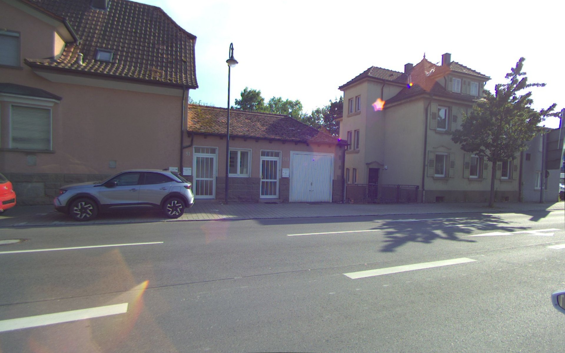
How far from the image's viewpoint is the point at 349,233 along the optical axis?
8.03 metres

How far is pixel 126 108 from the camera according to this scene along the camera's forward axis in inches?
471

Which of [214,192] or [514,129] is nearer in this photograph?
[214,192]

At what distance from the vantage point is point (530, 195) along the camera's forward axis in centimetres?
2259

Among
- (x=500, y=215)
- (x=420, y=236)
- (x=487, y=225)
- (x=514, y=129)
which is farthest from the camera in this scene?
(x=514, y=129)

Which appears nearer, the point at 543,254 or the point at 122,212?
the point at 543,254

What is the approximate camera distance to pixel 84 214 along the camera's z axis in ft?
28.7

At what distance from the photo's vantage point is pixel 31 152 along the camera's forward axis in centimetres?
1076

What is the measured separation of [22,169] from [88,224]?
479 cm

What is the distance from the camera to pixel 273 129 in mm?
15120

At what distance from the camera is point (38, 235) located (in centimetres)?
687

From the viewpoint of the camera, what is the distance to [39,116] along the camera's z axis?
36.0 ft

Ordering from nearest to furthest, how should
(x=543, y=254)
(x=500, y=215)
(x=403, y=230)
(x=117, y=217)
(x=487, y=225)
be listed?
(x=543, y=254) < (x=403, y=230) < (x=117, y=217) < (x=487, y=225) < (x=500, y=215)

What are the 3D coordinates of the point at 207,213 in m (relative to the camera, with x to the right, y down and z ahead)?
(-2.90, 1.25, 10.89)

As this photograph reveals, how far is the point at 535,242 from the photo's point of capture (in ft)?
24.2

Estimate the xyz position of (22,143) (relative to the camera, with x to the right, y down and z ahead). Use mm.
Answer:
(-9704, -1264, 10729)

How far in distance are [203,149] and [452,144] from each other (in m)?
15.9

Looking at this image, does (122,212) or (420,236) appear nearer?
(420,236)

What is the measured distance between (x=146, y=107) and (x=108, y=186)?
4.53 m

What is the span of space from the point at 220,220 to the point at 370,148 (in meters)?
14.3

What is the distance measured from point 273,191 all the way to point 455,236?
964 centimetres

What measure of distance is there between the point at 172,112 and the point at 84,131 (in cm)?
339

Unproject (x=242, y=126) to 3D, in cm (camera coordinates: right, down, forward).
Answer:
(-211, -252, 1453)
